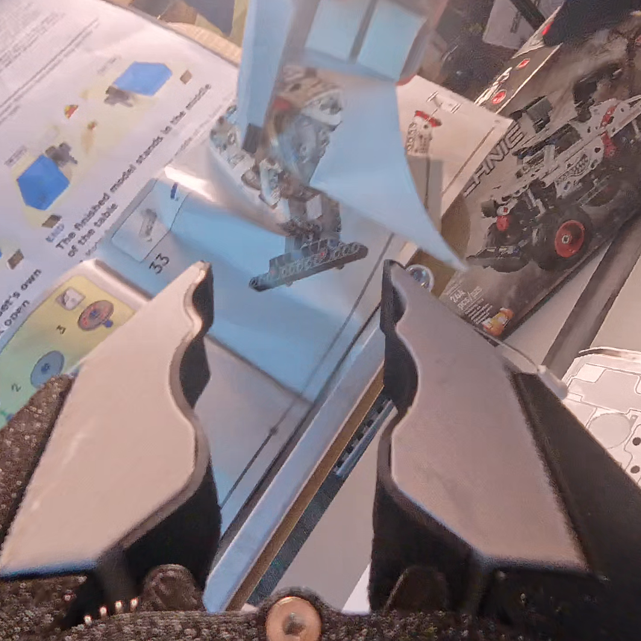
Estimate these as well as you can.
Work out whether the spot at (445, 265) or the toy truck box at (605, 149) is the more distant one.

The toy truck box at (605, 149)

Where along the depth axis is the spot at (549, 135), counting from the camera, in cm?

36.8 centimetres

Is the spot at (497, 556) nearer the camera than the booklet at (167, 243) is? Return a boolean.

True

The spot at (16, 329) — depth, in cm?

20.9 centimetres

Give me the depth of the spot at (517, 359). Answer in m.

0.395 metres

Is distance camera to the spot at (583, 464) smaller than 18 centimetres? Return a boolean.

True

